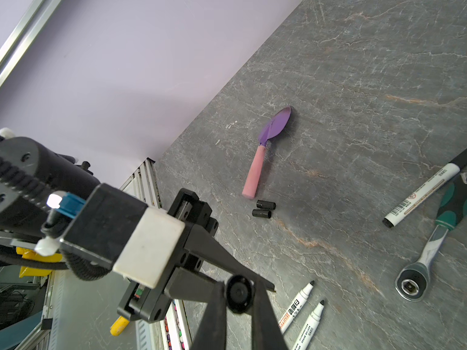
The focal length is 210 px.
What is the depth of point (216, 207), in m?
0.452
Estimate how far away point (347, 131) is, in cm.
35.1
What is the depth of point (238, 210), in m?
0.416
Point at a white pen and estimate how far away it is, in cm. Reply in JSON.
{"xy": [311, 323], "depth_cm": 26.8}
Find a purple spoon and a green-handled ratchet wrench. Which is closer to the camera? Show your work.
Purple spoon: pixel (273, 128), depth ≈ 42.2 cm
Green-handled ratchet wrench: pixel (413, 279), depth ≈ 22.4 cm
Comparison: 22.4 < 42.2
Closer: green-handled ratchet wrench
